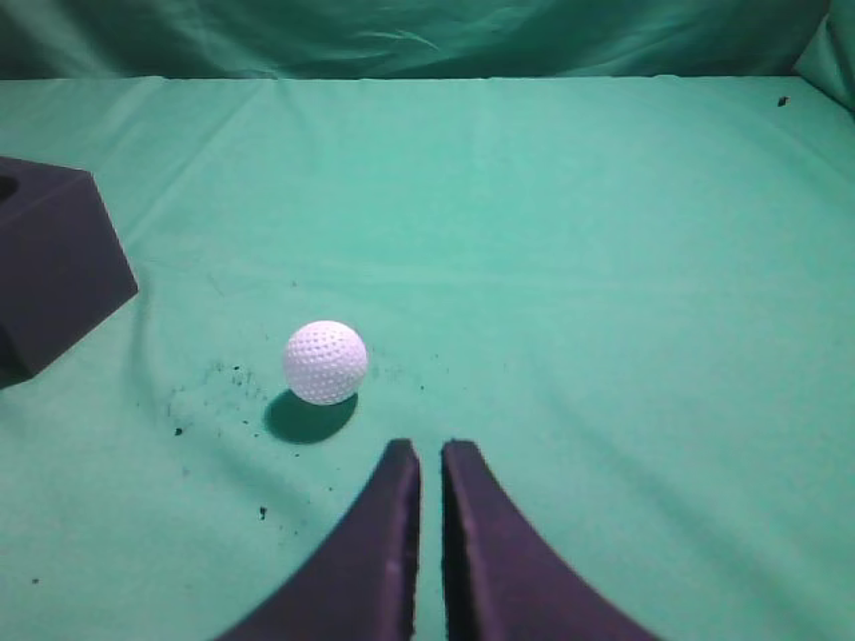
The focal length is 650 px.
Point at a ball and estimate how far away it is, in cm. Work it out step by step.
Pixel: (327, 362)
Edges: (283, 363), (368, 363)
Size in pixels = 368 - 283 = 85 px
Actual size ~ 3.8 cm
Distance from the camera = focal length * actual size / size in pixels = 650 * 3.8 / 85 = 29.1 cm
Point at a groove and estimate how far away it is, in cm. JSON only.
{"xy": [8, 191], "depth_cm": 34.4}
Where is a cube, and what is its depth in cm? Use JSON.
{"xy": [54, 274], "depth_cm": 33.9}
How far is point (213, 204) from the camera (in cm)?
47.8
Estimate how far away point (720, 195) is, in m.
0.444
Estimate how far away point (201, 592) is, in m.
0.241
